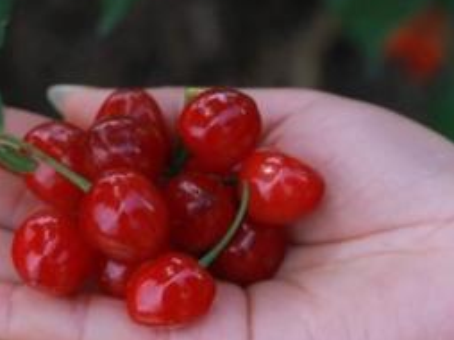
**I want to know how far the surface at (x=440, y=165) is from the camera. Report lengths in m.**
The distance between the camera and the surface at (x=440, y=165) comes out to 0.483 m.

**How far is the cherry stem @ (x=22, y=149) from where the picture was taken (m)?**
The picture puts the cherry stem @ (x=22, y=149) at a depth of 0.464 m.

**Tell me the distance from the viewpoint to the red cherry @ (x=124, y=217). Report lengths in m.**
The red cherry @ (x=124, y=217) appears at a camera distance of 0.457 m.

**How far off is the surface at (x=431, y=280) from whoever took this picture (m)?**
The surface at (x=431, y=280) is at a depth of 0.461 m.

